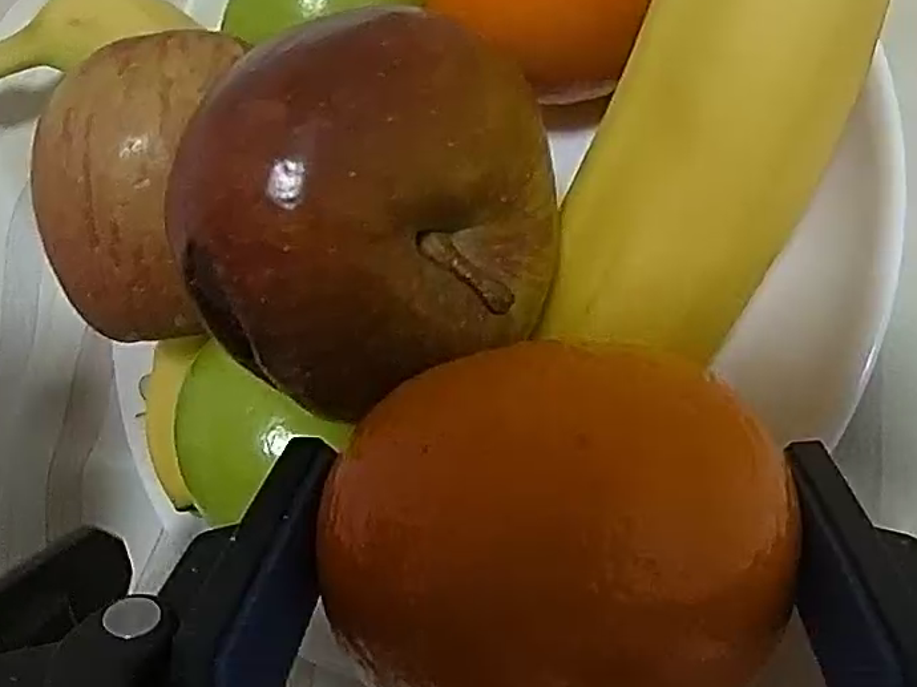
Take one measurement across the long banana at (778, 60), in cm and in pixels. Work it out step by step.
Physical size ≈ 3.7 cm
Endpoints: (645, 20), (861, 86)
Apparent size = sqrt((861 - 645)^2 + (86 - 20)^2) = 226 px
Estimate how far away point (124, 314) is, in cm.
14.2
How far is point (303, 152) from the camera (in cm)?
10.2
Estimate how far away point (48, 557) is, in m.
0.114
